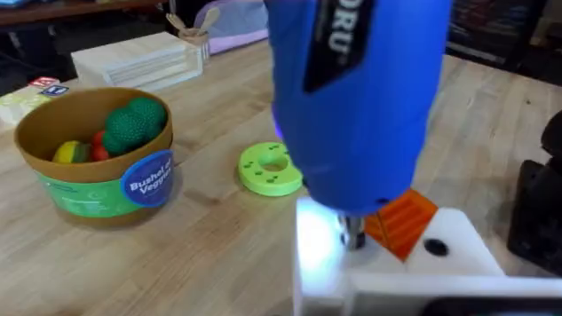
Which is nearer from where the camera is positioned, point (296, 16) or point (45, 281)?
point (296, 16)

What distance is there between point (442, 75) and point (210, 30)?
52.5cm

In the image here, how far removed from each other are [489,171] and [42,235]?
57.4 centimetres

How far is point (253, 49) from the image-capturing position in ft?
2.556

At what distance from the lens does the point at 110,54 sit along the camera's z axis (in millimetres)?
567

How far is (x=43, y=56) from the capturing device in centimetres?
134.0

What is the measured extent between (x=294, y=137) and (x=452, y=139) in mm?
526

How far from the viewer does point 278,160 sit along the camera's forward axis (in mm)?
437

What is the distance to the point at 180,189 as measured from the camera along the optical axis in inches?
15.76

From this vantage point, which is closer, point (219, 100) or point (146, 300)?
point (146, 300)

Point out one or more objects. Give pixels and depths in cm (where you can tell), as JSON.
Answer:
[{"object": "blue screwdriver", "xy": [354, 87], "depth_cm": 6.9}, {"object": "lime-green disc", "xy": [271, 169], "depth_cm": 43.3}, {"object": "bucket", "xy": [96, 184], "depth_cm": 29.3}, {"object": "white holder", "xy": [322, 256]}]

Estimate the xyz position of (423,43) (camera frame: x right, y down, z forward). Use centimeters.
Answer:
(2.9, -2.3, 6.6)

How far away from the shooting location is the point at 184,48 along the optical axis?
0.624 m

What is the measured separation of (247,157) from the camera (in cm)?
42.6

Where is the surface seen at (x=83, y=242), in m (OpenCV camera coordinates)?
(-0.205, 0.088, 0.332)

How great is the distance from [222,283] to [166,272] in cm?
5.6

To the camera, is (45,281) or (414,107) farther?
(45,281)

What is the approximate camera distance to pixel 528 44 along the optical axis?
1445 mm
